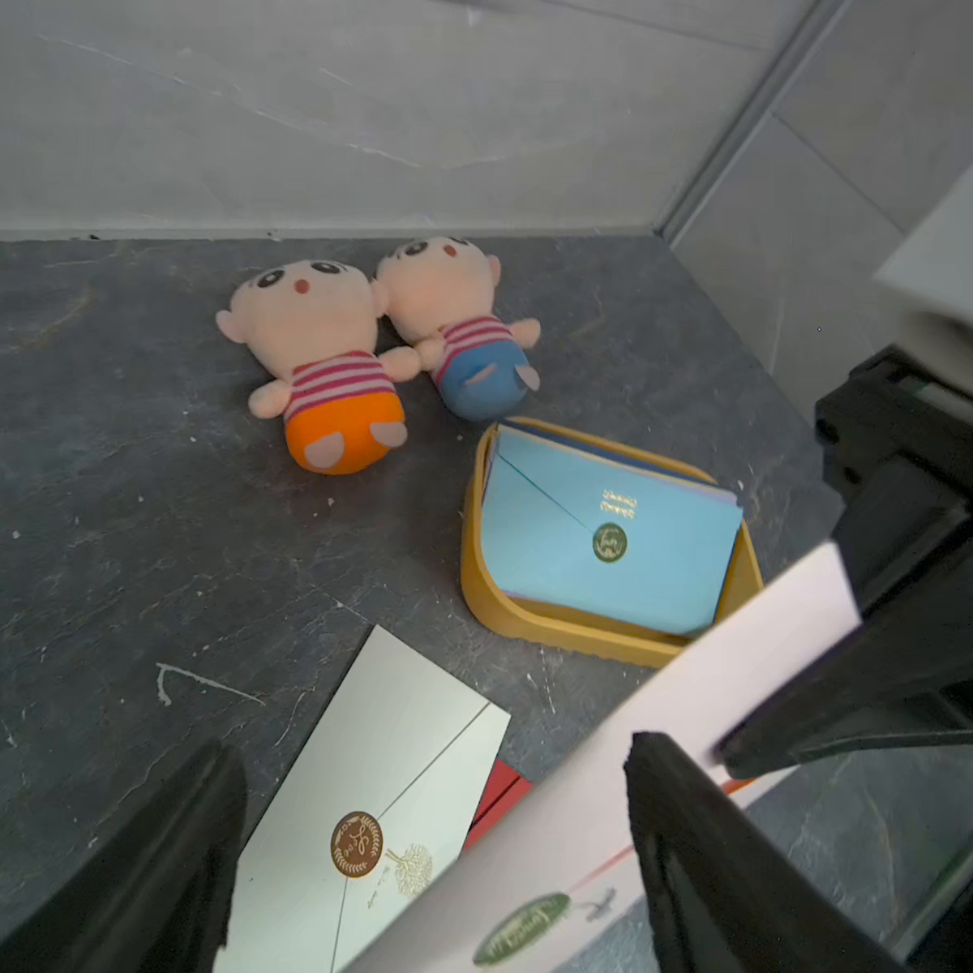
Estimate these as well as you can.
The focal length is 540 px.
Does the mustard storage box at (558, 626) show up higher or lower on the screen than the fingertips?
higher
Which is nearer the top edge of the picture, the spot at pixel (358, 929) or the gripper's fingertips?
the gripper's fingertips
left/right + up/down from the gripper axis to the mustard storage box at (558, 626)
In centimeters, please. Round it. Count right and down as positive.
(+8, +17)
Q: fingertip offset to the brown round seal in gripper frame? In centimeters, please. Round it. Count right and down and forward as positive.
(-4, +24, +13)
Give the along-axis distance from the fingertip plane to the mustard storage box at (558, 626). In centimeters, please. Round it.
22
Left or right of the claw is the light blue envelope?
right
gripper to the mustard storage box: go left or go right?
right
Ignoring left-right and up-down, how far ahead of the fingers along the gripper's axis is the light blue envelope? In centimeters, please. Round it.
30
